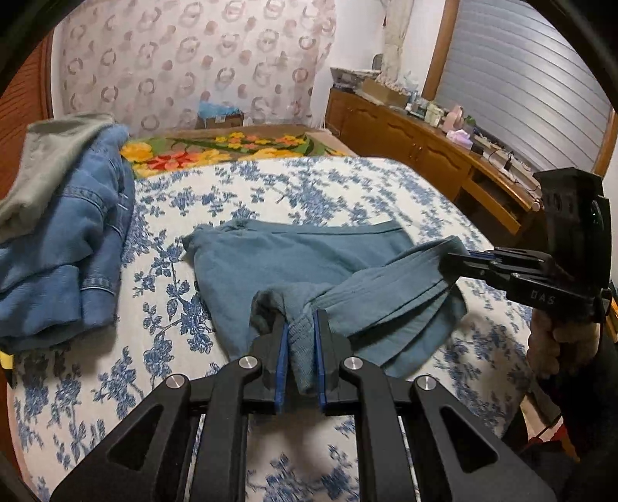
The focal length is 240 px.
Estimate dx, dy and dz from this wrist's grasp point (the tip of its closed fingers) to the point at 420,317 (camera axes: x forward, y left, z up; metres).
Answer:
(0.003, -0.073, -0.001)

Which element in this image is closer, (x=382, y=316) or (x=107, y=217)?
(x=382, y=316)

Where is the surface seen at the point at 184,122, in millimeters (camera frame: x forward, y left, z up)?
(1487, 946, 1092)

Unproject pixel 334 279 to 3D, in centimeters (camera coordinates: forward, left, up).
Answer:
(20.3, -2.6, -1.6)

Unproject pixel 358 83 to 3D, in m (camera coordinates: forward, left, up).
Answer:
(1.575, -0.461, 1.491)

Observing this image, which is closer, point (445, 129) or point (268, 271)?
point (268, 271)

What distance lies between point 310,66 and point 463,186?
1.571 meters

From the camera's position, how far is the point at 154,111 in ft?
4.252

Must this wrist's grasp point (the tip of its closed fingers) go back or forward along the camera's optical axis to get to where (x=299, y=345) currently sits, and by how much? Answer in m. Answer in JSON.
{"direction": "back", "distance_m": 0.028}

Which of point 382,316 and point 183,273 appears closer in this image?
point 382,316

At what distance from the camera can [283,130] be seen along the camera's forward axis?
1264 millimetres

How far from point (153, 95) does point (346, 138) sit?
1.651m

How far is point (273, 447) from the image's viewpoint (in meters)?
0.115

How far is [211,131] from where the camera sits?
1.120 m

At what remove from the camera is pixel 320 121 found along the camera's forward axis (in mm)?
2042

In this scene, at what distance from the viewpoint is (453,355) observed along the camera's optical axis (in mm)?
179

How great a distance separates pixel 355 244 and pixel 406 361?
12.8 cm

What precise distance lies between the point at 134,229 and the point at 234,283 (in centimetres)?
14.6

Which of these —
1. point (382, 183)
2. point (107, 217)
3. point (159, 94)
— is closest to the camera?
point (107, 217)

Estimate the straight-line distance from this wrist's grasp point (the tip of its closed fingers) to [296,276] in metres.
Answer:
0.068

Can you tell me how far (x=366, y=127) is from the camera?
64.04 inches

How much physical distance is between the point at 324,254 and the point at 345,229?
56 millimetres

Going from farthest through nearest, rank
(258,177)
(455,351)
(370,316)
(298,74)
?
(298,74)
(258,177)
(455,351)
(370,316)

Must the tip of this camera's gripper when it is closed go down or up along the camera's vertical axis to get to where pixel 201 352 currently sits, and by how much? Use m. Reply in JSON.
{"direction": "down", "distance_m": 0.031}

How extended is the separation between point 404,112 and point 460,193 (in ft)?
2.599

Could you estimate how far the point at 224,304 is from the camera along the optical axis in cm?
16.6

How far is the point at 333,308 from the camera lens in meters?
0.117
